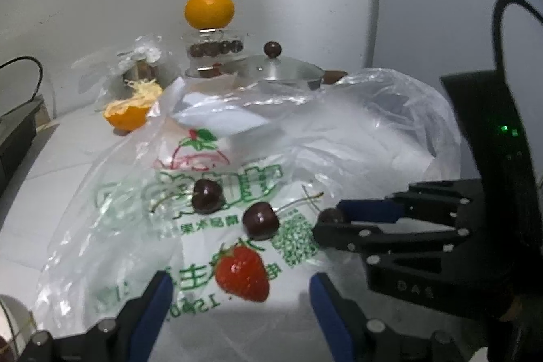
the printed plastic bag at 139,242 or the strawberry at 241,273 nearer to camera strawberry
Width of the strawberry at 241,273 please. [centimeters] 3.8
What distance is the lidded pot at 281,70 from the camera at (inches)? 13.9
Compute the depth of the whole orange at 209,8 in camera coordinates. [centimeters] 33.0
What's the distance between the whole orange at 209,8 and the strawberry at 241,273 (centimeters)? 44.7
